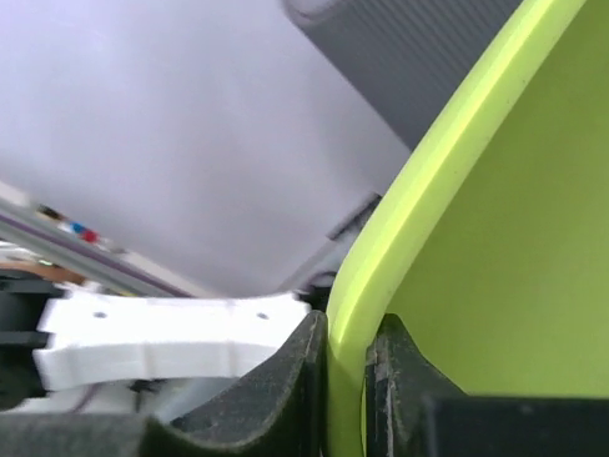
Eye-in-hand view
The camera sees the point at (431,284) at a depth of one hundred fifty-seven millimetres.
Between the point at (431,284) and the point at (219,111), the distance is five hundred thirty millimetres.
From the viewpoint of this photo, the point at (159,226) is seven hundred twenty-seven millimetres away.
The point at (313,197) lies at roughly seven hundred twenty-six millimetres from the camera.
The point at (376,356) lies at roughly one hundred five millimetres from the camera.
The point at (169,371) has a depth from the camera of four hundred twenty-six millimetres.
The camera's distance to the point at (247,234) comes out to seven hundred forty-seven millimetres.
